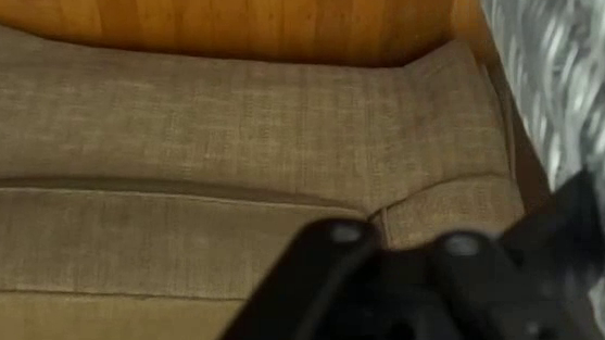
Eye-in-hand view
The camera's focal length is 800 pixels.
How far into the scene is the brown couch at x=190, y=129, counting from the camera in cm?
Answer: 110.8
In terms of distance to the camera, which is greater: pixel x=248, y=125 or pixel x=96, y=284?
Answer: pixel x=248, y=125
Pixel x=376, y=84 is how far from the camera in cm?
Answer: 117.0
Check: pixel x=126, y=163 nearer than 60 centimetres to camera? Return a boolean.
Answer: false
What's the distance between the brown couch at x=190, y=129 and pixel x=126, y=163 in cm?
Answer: 9.2
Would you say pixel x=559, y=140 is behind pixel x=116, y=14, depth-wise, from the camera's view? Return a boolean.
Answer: false
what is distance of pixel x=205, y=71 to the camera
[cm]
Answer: 118.0
